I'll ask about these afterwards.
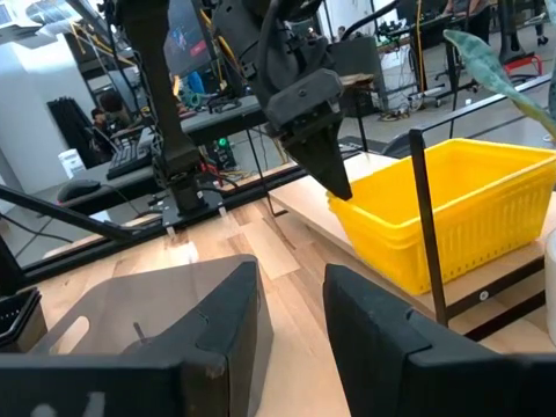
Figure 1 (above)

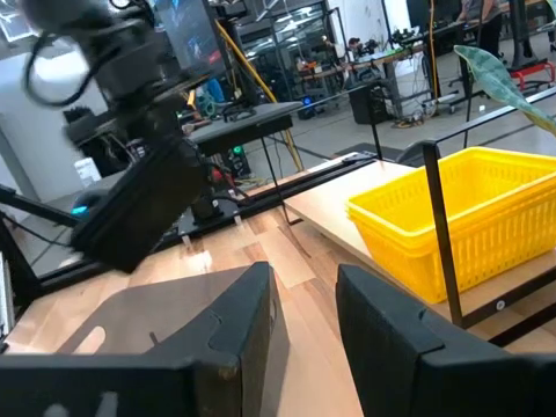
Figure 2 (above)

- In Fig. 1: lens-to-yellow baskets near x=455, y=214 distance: 26.3 cm
